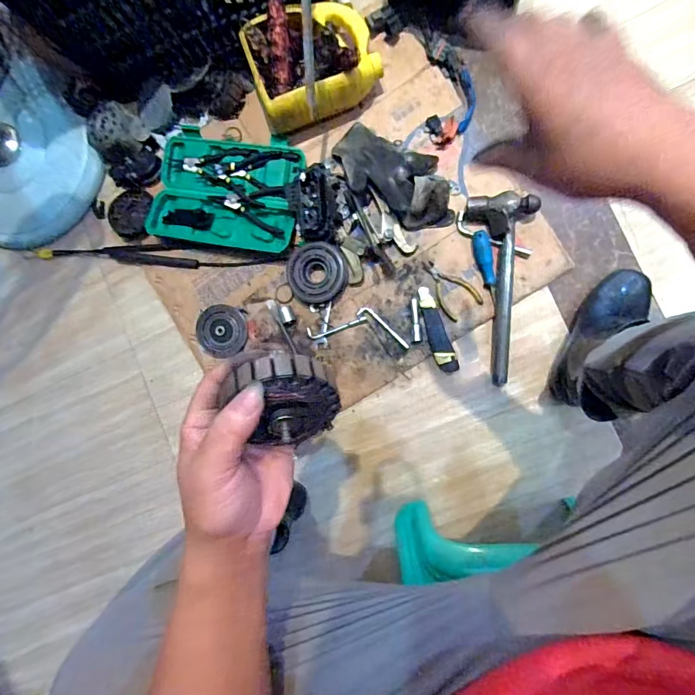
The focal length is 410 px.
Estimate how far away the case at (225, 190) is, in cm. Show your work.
Edges: (152, 201), (295, 226)
Physical span across the view ~ 28.1 cm
Span in pixels = sqrt((295 - 152)**2 + (226 - 201)**2) = 145 px
Depth = focal length * physical span / span in pixels = 410 * 28.1 / 145 = 79.5 cm
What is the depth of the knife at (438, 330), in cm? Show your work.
Edges: (419, 287), (452, 373)
Physical span across the view ~ 16.8 cm
Span in pixels = sqrt((452 - 419)**2 + (373 - 287)**2) = 92 px
Depth = focal length * physical span / span in pixels = 410 * 16.8 / 92 = 74.9 cm
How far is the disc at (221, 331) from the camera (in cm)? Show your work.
Edges: (221, 304), (221, 359)
Physical span across the view ~ 10.8 cm
Span in pixels = 359 - 304 = 55 px
Depth = focal length * physical span / span in pixels = 410 * 10.8 / 55 = 80.5 cm
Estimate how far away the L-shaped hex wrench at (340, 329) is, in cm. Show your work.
Edges: (307, 334), (368, 321)
Physical span across the view ~ 11.9 cm
Span in pixels = sqrt((368 - 307)**2 + (334 - 321)**2) = 62 px
Depth = focal length * physical span / span in pixels = 410 * 11.9 / 62 = 78.7 cm
